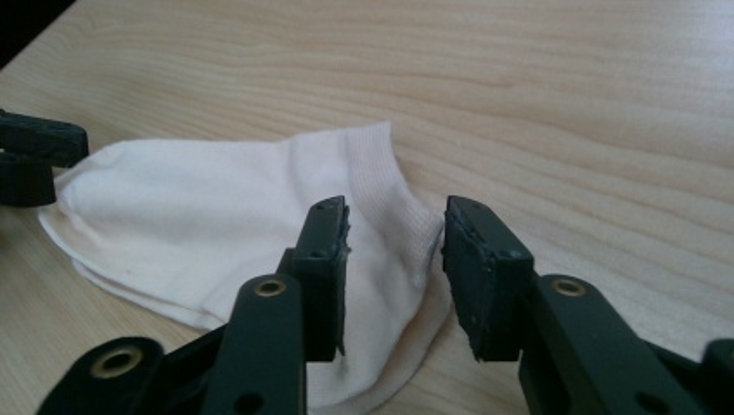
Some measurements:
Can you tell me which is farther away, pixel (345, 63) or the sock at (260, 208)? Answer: pixel (345, 63)
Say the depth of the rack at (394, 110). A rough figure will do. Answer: I'd need a view that shows the rack, and this one doesn't.
